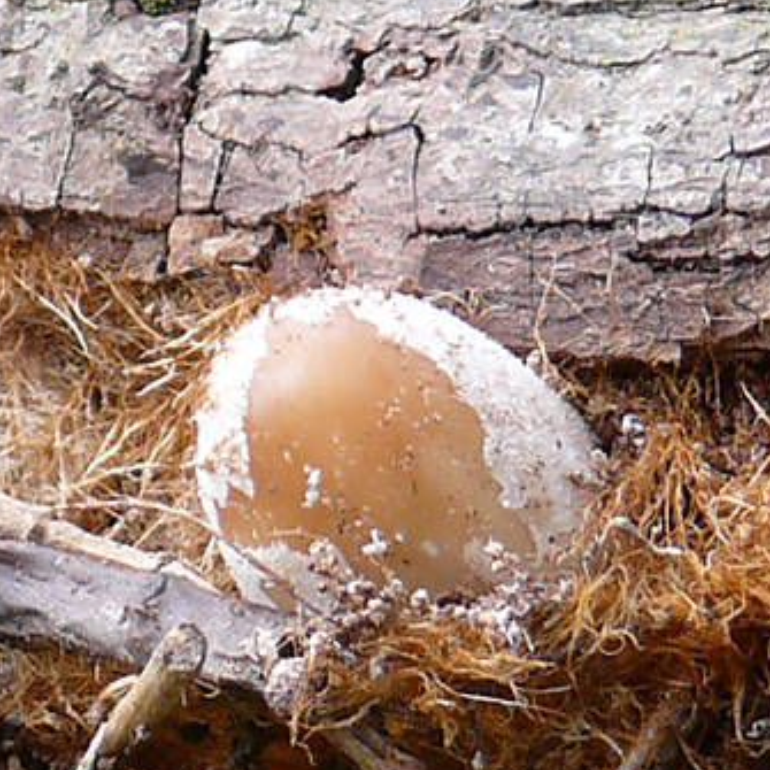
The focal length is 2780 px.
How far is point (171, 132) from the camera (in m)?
0.148
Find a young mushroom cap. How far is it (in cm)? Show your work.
Position in the image: (382, 449)
Edges: (198, 426), (589, 472)
Size in pixels = sqrt((589 - 198)^2 + (472 - 426)^2) = 394 px
Physical size ≈ 1.9 cm
Distance from the camera = focal length * physical size / size in pixels = 2780 * 1.9 / 394 = 13.4 cm
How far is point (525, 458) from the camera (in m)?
0.135
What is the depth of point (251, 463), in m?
0.134
